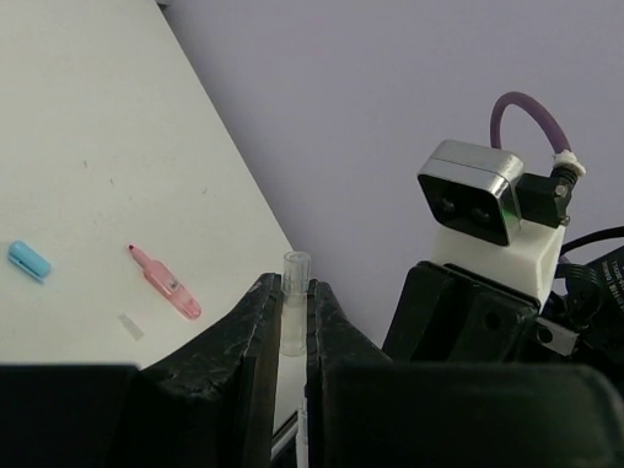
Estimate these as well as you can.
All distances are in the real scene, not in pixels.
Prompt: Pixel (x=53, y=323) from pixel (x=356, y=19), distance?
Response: About 57.7 centimeters.

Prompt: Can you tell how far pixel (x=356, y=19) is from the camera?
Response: 72.0 centimeters, roughly.

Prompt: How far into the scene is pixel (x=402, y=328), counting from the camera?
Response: Estimated at 22.3 centimeters.

